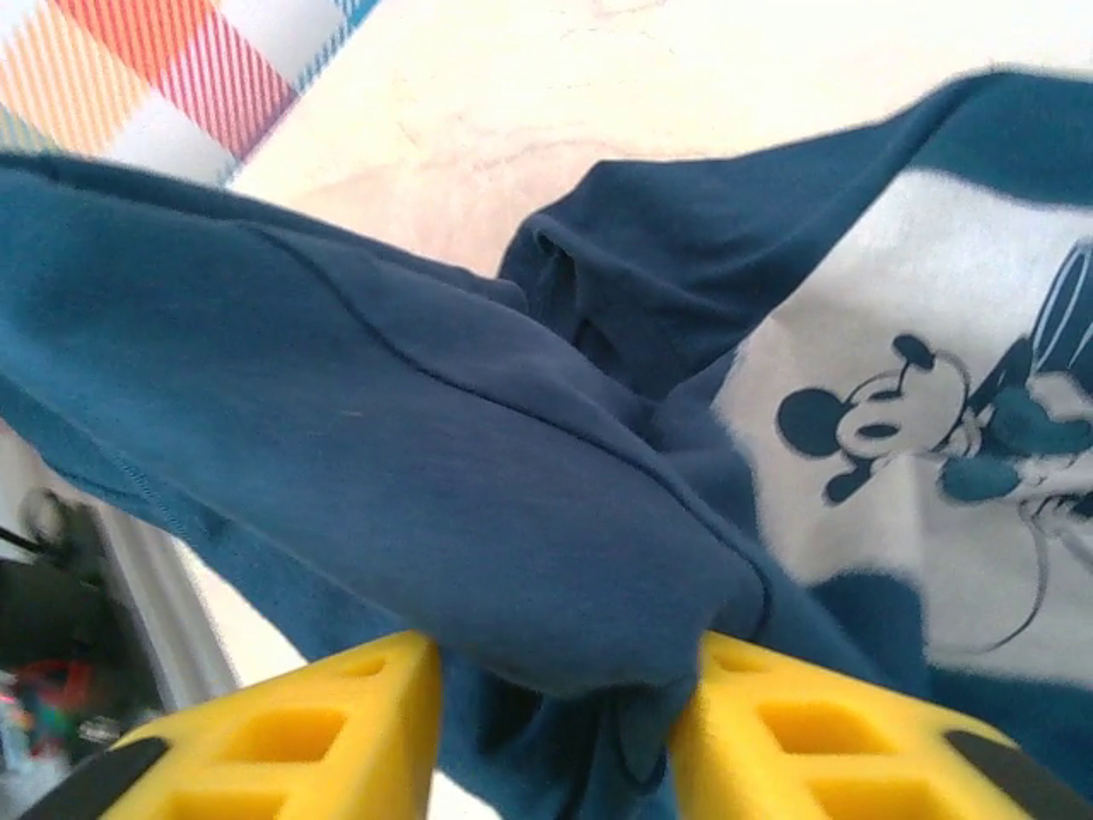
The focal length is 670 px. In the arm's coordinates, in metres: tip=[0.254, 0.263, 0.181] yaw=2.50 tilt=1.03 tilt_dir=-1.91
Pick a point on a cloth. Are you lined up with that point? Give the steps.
Cloth: at (359, 419)
Spot straight below the gripper: (549, 665)
Gap right in the image ≈ -0.015 m
Gap up in the image ≈ 0.029 m
Image right, in the arm's axes = (cos(yaw), sin(yaw)) = (cos(2.50), sin(2.50)) = (-0.801, 0.598)
Image up, in the arm's axes = (-sin(yaw), cos(yaw)) = (-0.598, -0.801)
Move = gap right × image right + gap up × image up = -0.015 × (-0.801, 0.598) + 0.029 × (-0.598, -0.801) = (-0.005, -0.032) m
New position = tip + move = (0.254, 0.263) + (-0.005, -0.032) = (0.249, 0.231) m
Distance to move = √((-0.005)² + (-0.032)²) = 0.032 m
Lined up (within 0.02 m)? 0.032 ≥ 0.02, so no
